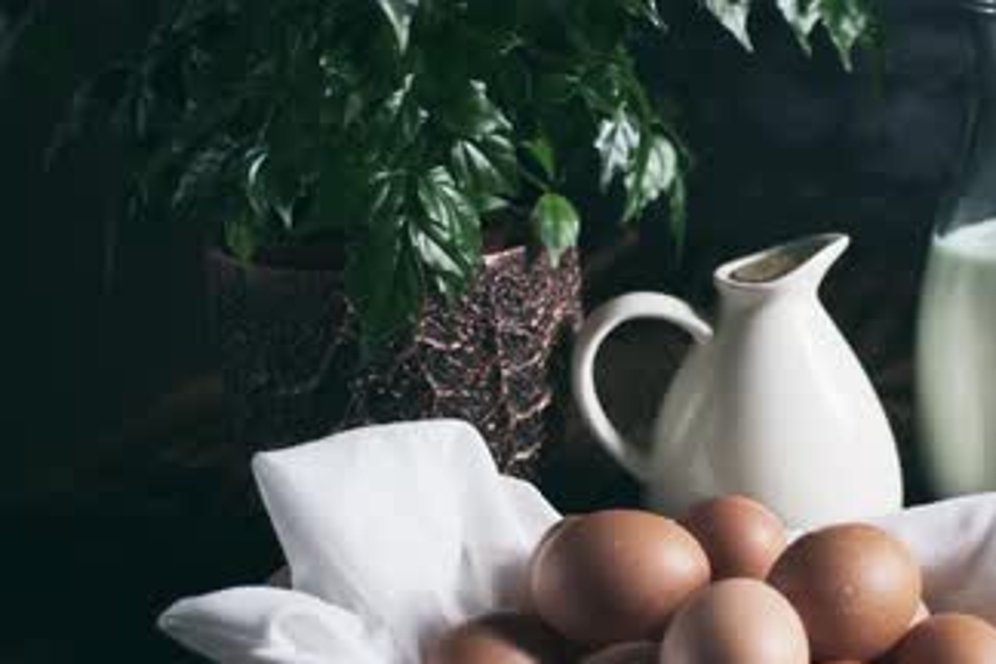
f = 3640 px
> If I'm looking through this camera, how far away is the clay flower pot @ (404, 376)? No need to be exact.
1.3 m
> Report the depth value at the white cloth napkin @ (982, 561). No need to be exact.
1.2 m
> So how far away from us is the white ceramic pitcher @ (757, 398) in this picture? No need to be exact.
1.3 m
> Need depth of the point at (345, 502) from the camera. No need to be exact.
1.2 m
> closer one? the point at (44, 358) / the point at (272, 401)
the point at (272, 401)
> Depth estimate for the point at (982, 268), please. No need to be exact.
1.4 m
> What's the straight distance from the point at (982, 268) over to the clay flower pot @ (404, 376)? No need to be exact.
0.2 m
